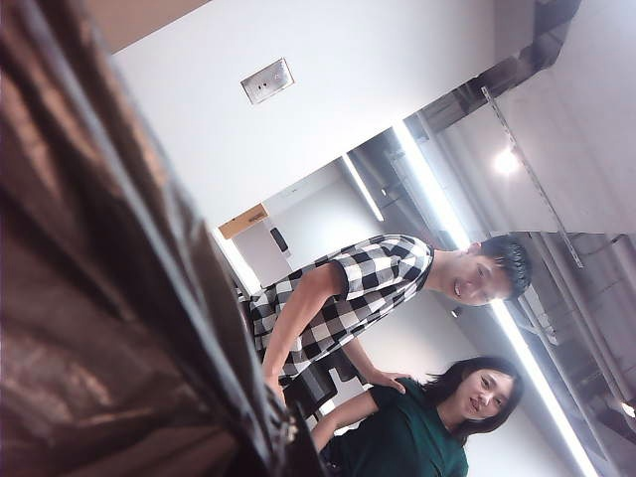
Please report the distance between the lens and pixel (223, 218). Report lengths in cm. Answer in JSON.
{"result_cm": 223.5}

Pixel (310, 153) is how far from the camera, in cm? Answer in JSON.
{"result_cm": 223.1}

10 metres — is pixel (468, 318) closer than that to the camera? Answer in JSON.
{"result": true}

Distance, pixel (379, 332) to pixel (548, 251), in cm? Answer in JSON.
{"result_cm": 215.4}

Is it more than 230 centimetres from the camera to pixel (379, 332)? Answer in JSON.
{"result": true}

